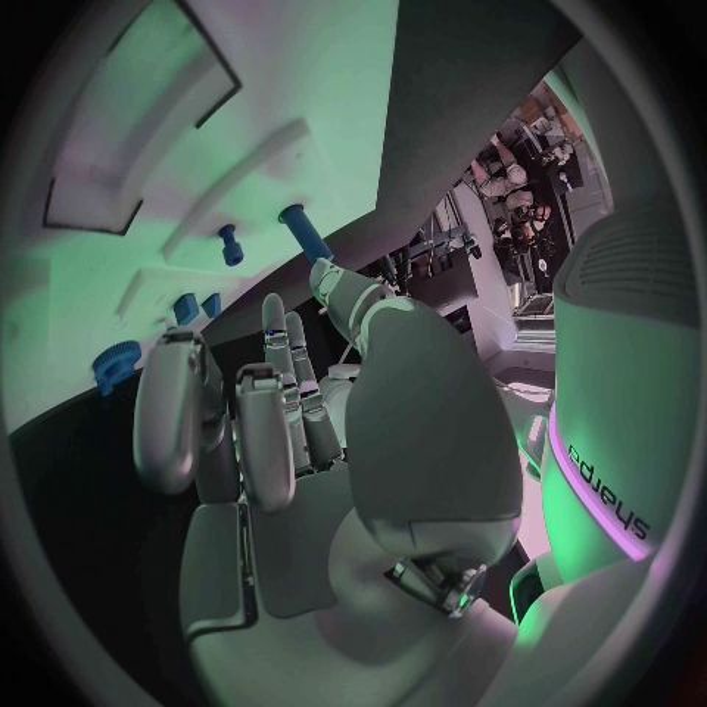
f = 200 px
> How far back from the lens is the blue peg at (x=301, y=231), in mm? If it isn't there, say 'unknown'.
129 mm
